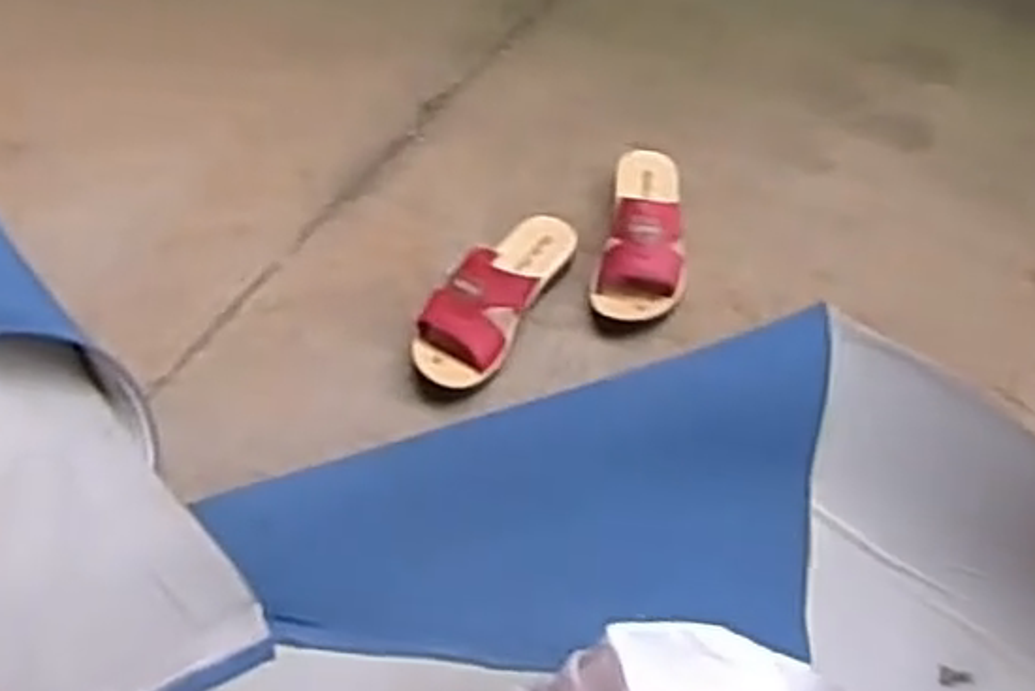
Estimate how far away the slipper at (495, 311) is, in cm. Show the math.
Opposite edges: (546, 215), (432, 393)
Physical size parallel to the image plane ≈ 20.1 cm
Size in pixels = √((546 − 432)² + (393 − 215)²) = 211 px
Focal length ≈ 1250 px
Distance from the camera = focal length × physical size ÷ size in pixels = 1250 × 20.1 ÷ 211 = 119.1 cm
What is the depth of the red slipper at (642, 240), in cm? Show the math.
Opposite edges: (665, 153), (628, 331)
Physical size parallel to the image plane ≈ 18.0 cm
Size in pixels = √((665 − 628)² + (331 − 153)²) = 182 px
Distance from the camera = focal length × physical size ÷ size in pixels = 1250 × 18.0 ÷ 182 = 123.6 cm
